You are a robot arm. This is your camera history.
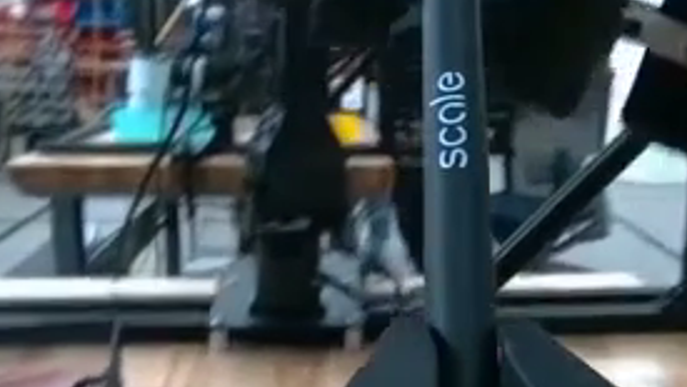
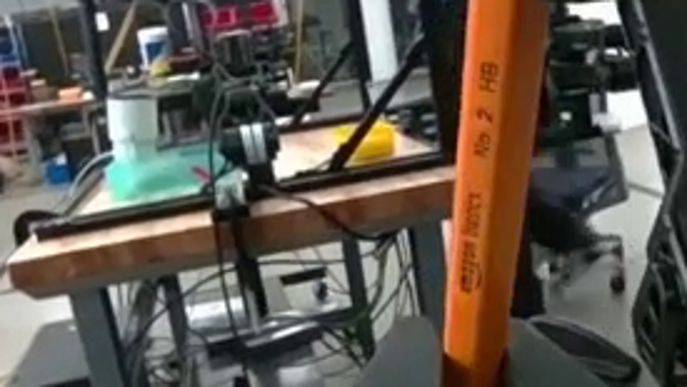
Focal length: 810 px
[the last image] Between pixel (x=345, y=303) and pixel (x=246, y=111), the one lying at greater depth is pixel (x=345, y=303).
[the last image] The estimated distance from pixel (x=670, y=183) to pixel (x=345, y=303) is 2234 mm.
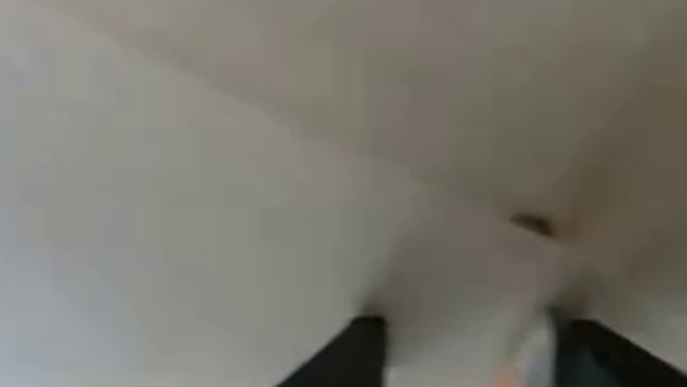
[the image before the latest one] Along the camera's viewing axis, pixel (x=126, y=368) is 1380 mm out.
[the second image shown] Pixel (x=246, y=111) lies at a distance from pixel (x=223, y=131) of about 92 mm.
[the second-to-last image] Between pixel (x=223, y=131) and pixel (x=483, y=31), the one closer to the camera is pixel (x=483, y=31).
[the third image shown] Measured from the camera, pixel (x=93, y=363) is 103 mm away.
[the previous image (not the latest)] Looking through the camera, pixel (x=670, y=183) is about 333 mm away.
